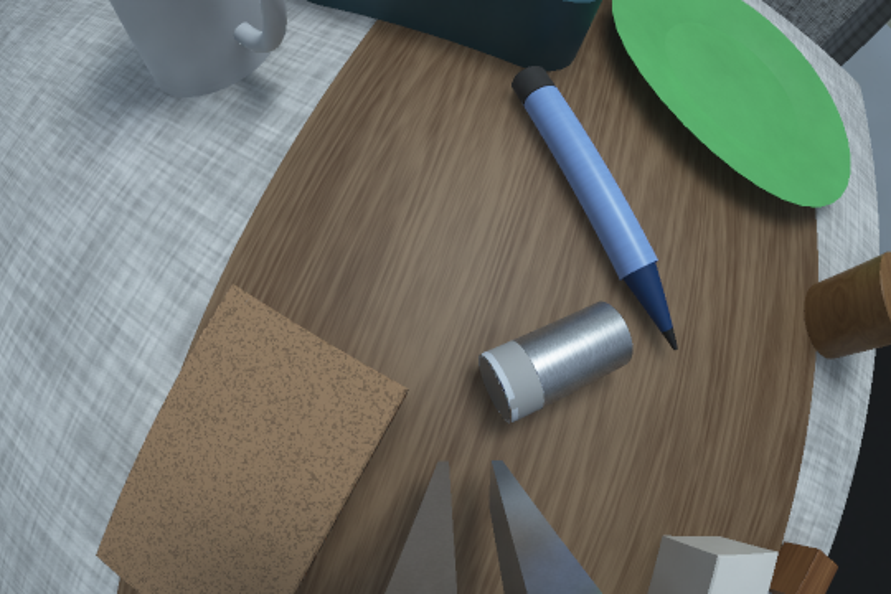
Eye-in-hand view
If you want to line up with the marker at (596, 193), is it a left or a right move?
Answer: Right.
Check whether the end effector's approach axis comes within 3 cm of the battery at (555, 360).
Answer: No.
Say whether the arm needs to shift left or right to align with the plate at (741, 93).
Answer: Right.
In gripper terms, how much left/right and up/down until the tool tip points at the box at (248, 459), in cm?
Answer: Left 6.7 cm / up 1.2 cm.
